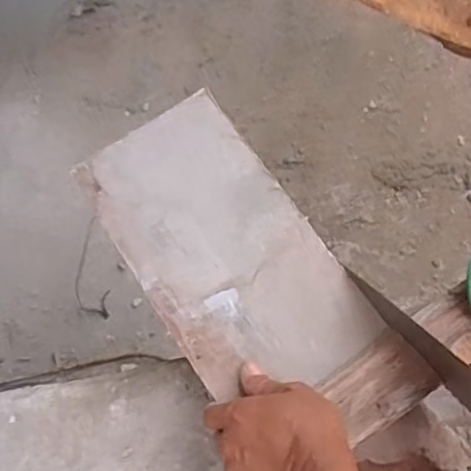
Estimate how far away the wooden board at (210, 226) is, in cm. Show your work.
Endpoints: (140, 125), (317, 383)
True size ≈ 26.7 cm
Size in the image = sqrt((317 - 140)^2 + (383 - 125)^2) = 313 px
Focal length ≈ 630 px
Depth = focal length * true size / size in the image = 630 * 26.7 / 313 = 53.7 cm
